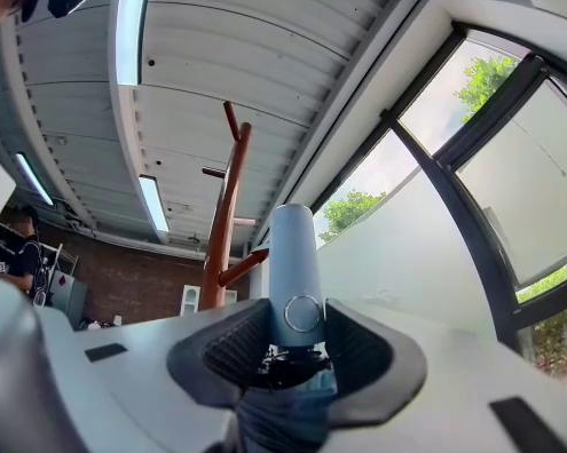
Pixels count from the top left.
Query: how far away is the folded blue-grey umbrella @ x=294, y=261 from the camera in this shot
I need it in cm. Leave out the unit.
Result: 10.4
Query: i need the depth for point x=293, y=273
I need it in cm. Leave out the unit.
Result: 10.2
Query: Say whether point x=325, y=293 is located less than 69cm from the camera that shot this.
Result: No.
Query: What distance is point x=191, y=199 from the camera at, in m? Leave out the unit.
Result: 2.564
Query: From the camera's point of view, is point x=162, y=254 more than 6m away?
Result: No.
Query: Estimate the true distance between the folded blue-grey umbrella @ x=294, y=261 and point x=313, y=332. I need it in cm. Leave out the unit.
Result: 4.4
